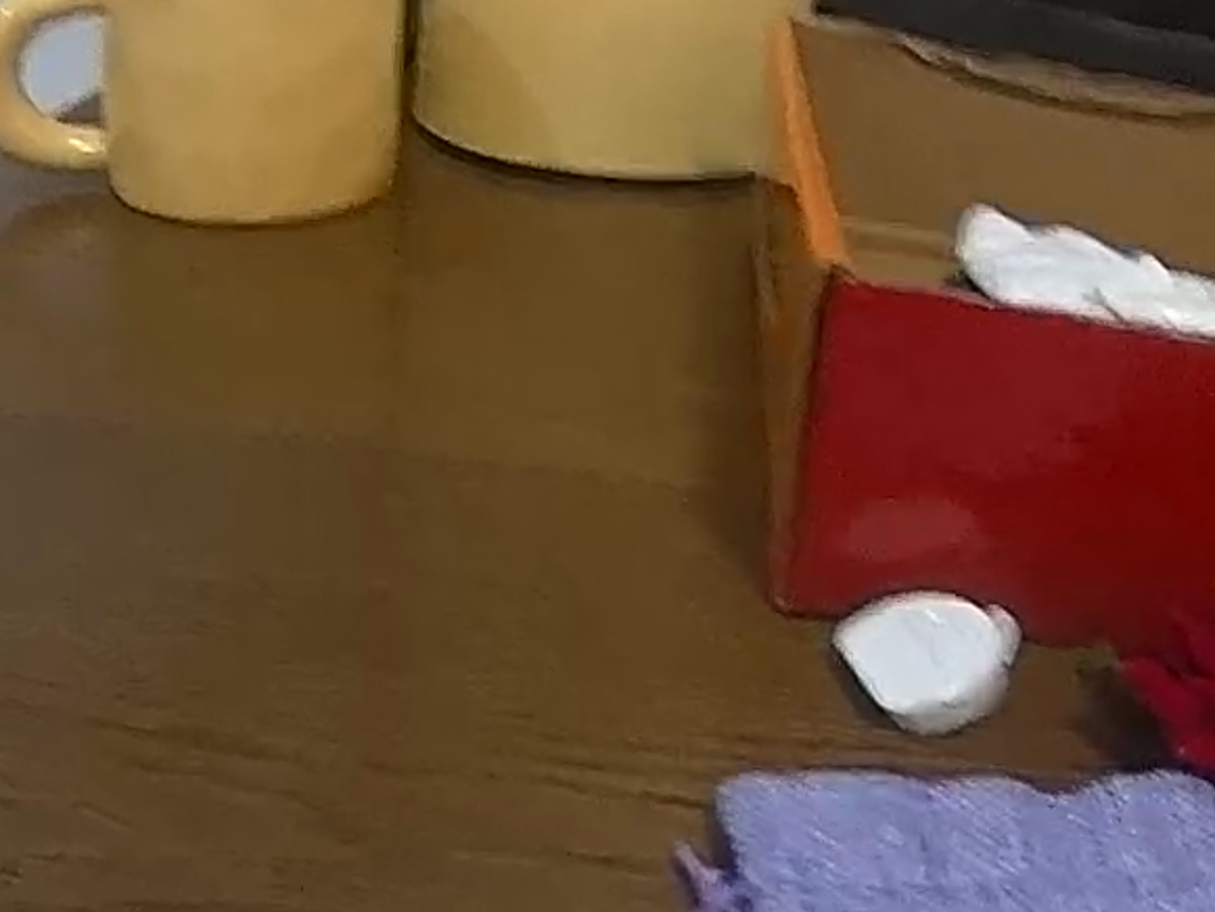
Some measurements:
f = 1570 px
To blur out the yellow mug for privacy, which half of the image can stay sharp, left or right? Right.
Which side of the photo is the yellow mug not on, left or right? Right.
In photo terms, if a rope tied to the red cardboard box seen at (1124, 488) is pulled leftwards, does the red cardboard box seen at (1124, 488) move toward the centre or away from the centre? Toward the centre.
